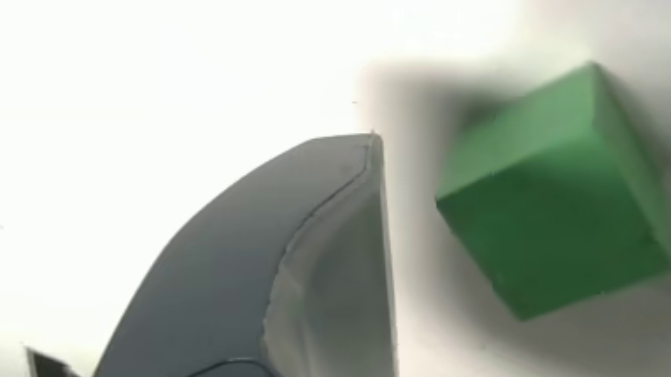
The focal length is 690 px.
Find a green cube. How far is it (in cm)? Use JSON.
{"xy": [557, 190], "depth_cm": 14.7}
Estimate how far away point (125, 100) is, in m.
0.215
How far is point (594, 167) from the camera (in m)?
0.141
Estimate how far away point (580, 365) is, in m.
0.222
